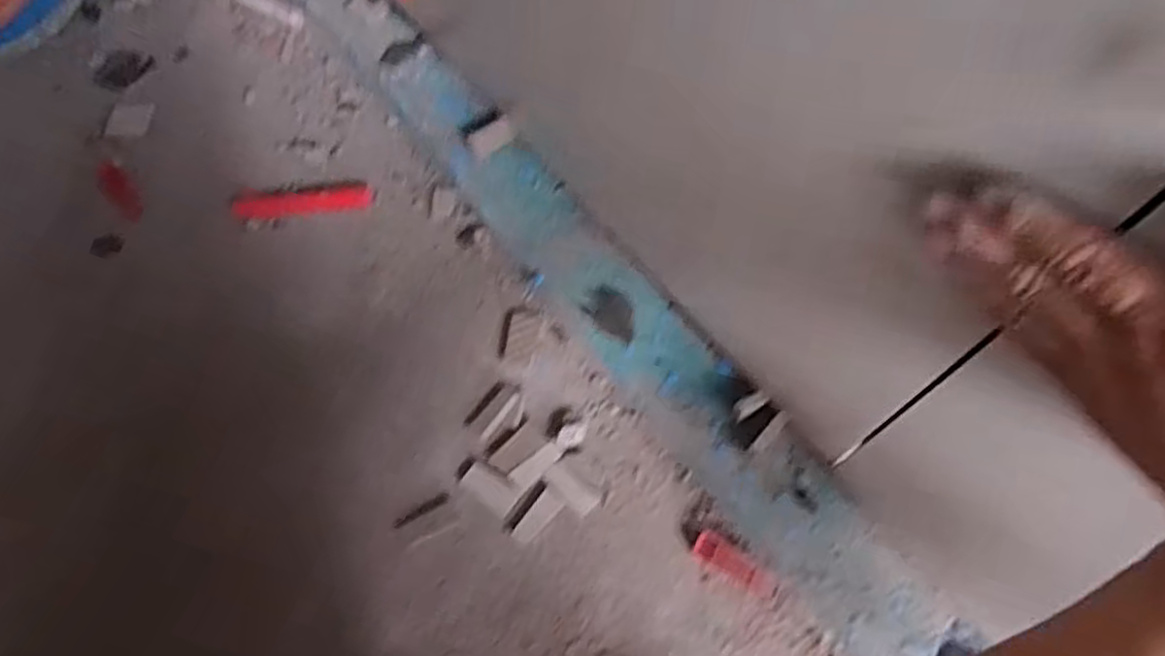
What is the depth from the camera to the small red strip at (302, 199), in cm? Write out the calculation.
Opposite edges: (230, 209), (373, 194)
Real size across the line of sight: about 13.9 cm
Size in the image = sqrt((373 - 230)^2 + (209 - 194)^2) = 144 px
Focal length: about 740 px
Distance from the camera = focal length * real size / size in the image = 740 * 13.9 / 144 = 71.4 cm
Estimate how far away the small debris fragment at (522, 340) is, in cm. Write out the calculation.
Opposite edges: (520, 310), (520, 364)
Real size across the line of sight: about 5.0 cm
Size in the image = 364 - 310 = 54 px
Distance from the camera = focal length * real size / size in the image = 740 * 5.0 / 54 = 68.5 cm
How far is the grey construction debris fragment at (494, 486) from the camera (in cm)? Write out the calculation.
Opposite edges: (464, 469), (515, 507)
Real size across the line of sight: about 5.4 cm
Size in the image = sqrt((515 - 464)^2 + (507 - 469)^2) = 64 px
Distance from the camera = focal length * real size / size in the image = 740 * 5.4 / 64 = 62.4 cm
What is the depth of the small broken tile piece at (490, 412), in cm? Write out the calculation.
Opposite edges: (520, 389), (473, 436)
Real size across the line of sight: about 5.9 cm
Size in the image = sqrt((520 - 473)^2 + (436 - 389)^2) = 66 px
Distance from the camera = focal length * real size / size in the image = 740 * 5.9 / 66 = 66.2 cm
